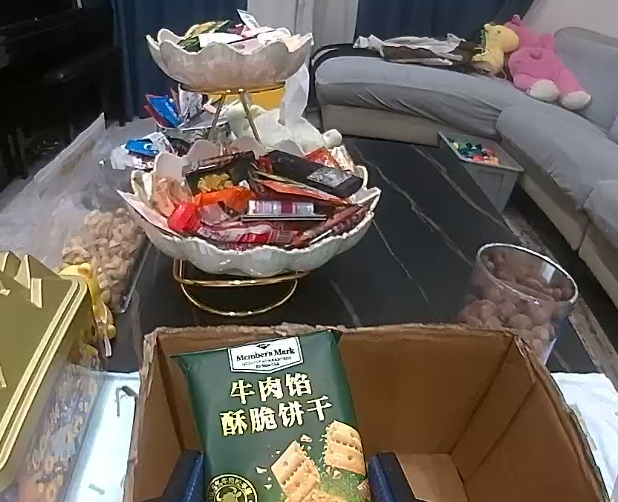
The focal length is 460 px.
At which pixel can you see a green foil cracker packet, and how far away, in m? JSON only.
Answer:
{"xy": [286, 474], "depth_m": 0.105}

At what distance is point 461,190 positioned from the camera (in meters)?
0.849

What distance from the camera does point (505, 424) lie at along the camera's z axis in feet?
0.912

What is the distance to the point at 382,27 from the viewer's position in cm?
234.7

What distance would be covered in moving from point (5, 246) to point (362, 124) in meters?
1.426

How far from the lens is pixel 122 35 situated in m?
2.196

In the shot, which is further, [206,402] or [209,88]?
[209,88]

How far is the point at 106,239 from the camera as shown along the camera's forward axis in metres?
0.558

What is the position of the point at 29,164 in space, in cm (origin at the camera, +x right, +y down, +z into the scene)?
(-129.2, -47.3, 184.9)

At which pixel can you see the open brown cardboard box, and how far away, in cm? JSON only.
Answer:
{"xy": [509, 430], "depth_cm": 27.2}

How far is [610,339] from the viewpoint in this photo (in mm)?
1139

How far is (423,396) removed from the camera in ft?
0.979

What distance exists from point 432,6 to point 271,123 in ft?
6.801

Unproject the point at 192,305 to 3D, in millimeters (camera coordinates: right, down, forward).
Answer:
(-131, 59, 500)

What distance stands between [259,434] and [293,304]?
40.4cm

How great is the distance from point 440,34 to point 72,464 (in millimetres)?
2692

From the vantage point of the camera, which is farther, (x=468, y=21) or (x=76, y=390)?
(x=468, y=21)

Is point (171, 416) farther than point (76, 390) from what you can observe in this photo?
No

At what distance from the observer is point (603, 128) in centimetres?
178.0
